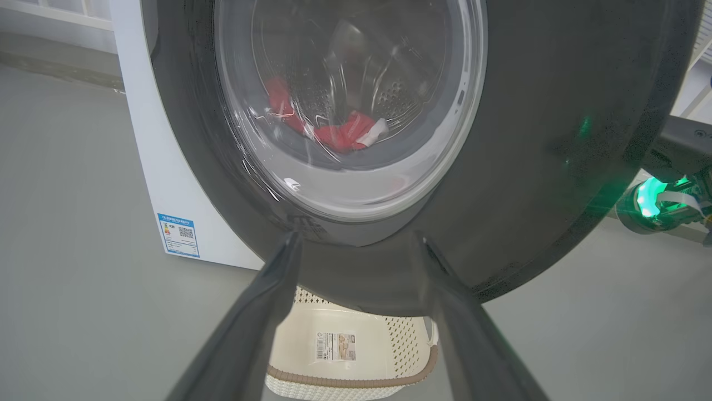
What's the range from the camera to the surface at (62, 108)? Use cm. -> Roughly 77.6 centimetres from the viewpoint.
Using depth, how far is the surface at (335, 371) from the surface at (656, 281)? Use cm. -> Looks like 126.0 centimetres.
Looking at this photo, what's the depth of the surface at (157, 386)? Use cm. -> The depth is 40.4 centimetres.
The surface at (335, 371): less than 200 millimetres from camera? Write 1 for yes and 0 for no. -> 0
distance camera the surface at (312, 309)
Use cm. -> About 56.1 centimetres from the camera.
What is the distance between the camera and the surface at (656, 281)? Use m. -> Close to 0.960 metres.
